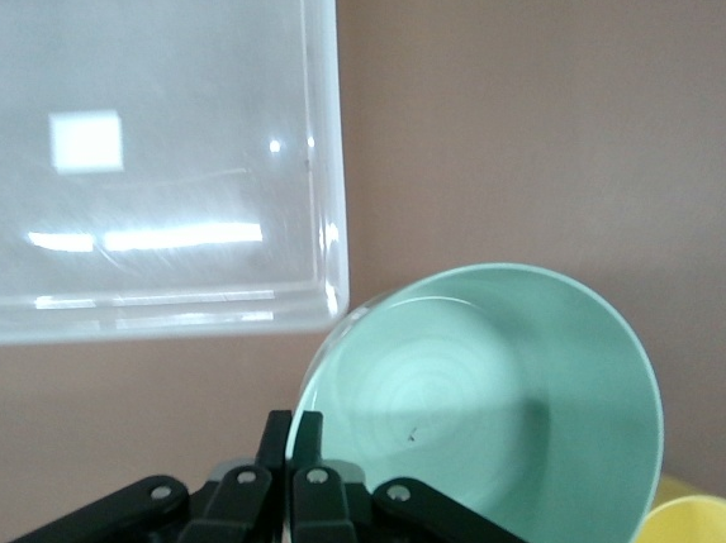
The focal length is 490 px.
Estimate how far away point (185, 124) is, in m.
0.32
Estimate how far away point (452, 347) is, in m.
0.19
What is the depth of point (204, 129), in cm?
32.4
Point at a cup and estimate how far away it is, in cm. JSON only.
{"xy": [493, 382], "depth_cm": 19.0}
